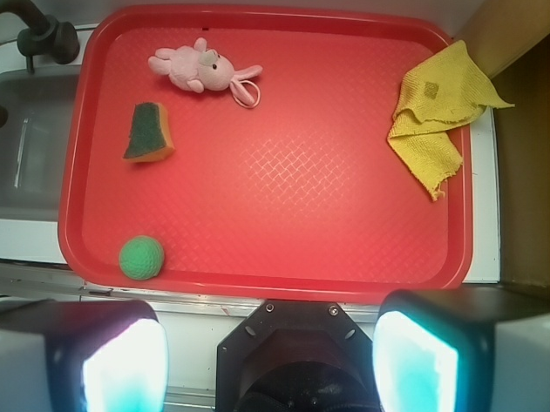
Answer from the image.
Query: Find the real distance, not the image one, between the spot at [143, 285] and the pink bunny seen at [199, 69]. A rough figure will do.
Result: Best guess: 224 mm.
Query: How far from the camera would you say the pink bunny seen at [199, 69] is? A rough figure will do.
Result: The camera is 282 mm from the pink bunny seen at [199, 69].
Query: the depth at the spot at [106, 200]? A rough figure will do.
Result: Roughly 298 mm.
Query: How much further from the lens than the spot at [143, 285] is the spot at [481, 133]? A rough figure will do.
Result: Approximately 42 mm.
